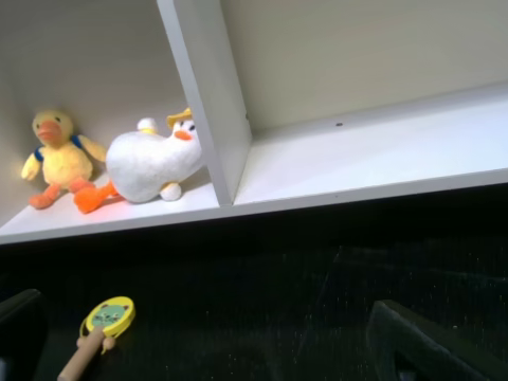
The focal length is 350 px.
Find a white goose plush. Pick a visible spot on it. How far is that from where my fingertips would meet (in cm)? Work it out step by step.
Where the fingertips would meet: pixel (213, 300), depth ≈ 9.9 cm
White goose plush: pixel (153, 160), depth ≈ 35.0 cm
Ahead = object depth - fingertip depth = 35.0 - 9.9 = 25.1 cm
Right of the fingertips ≈ -5.9 cm
Down from the fingertips ≈ -6.4 cm
Total distance = sqrt(ahead^2 + right^2 + down^2) = sqrt(25.1^2 + (-5.9)^2 + (-6.4)^2) = 26.6 cm
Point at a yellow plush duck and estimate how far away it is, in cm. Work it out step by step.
Position in the image: (61, 159)
Opposite edges: (29, 156), (91, 169)
Apparent size = sqrt((91 - 29)^2 + (169 - 156)^2) = 63 px
True size ≈ 8.4 cm
Depth = focal length * true size / apparent size = 350 * 8.4 / 63 = 46.7 cm
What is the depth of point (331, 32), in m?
0.408
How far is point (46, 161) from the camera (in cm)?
45.9
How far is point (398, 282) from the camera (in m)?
0.303
